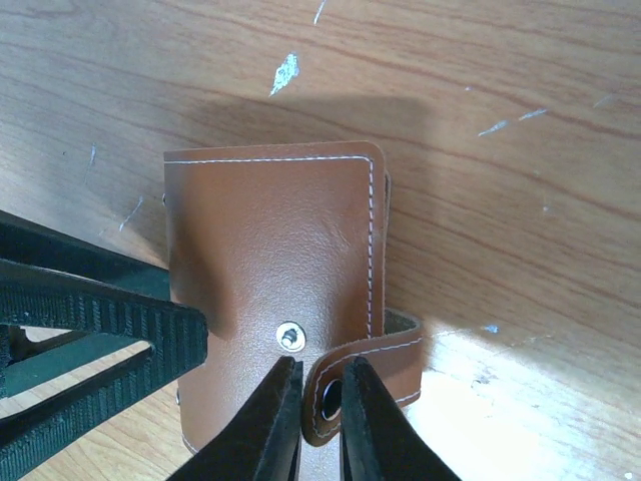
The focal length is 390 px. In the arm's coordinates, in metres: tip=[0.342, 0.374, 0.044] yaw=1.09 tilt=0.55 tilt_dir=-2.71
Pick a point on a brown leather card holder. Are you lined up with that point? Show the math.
Brown leather card holder: pixel (276, 227)
Where the gripper would land: (326, 372)
Error right in the picture ≈ -0.017 m
Error up in the picture ≈ 0.034 m
Picture right, in the arm's axes = (cos(yaw), sin(yaw)) = (cos(1.09), sin(1.09)) = (0.462, 0.887)
Picture up, in the arm's axes = (-sin(yaw), cos(yaw)) = (-0.887, 0.462)
Move = error right × picture right + error up × picture up = -0.017 × (0.462, 0.887) + 0.034 × (-0.887, 0.462) = (-0.038, 0.001) m
Goal = tip + move = (0.342, 0.374) + (-0.038, 0.001) = (0.304, 0.375) m
Length of the move = √((-0.038)² + 0.001²) = 0.038 m
Lined up (within 0.02 m)? 0.038 ≥ 0.02, so no
